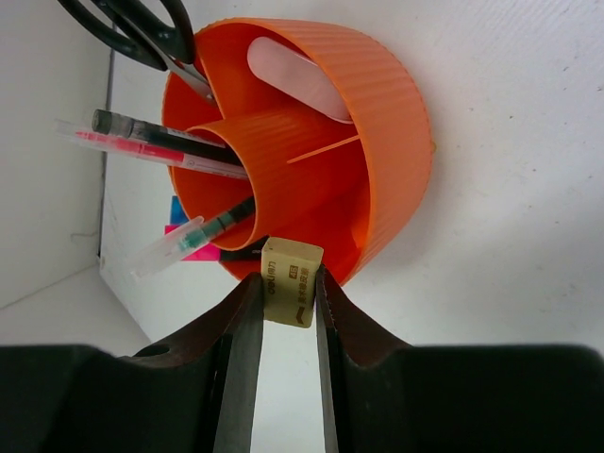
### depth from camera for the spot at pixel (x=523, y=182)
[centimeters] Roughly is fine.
about 20 centimeters

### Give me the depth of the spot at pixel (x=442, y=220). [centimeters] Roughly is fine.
about 24 centimeters

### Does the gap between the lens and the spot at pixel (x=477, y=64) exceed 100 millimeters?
yes

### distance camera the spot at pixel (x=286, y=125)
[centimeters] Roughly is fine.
about 18 centimeters

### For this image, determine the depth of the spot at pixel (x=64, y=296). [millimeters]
about 678 millimeters

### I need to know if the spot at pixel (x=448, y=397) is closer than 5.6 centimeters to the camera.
yes

